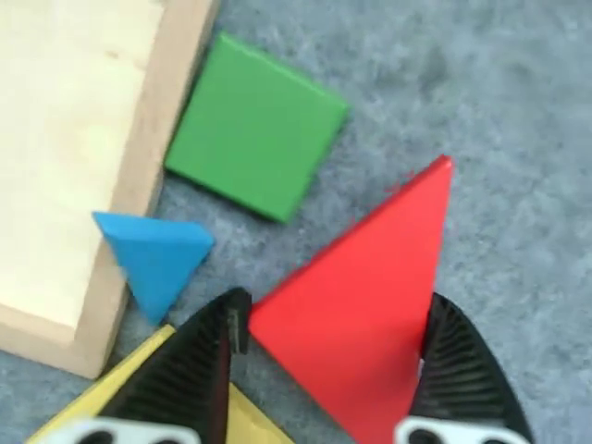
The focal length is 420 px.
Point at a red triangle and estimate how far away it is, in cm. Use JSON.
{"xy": [342, 324], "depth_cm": 11.1}
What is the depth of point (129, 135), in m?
0.104
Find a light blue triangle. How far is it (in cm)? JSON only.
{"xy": [159, 253], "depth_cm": 10.9}
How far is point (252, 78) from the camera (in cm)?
9.9
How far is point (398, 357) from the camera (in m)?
0.115
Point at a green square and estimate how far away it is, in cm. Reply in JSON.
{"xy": [260, 125], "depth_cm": 10.2}
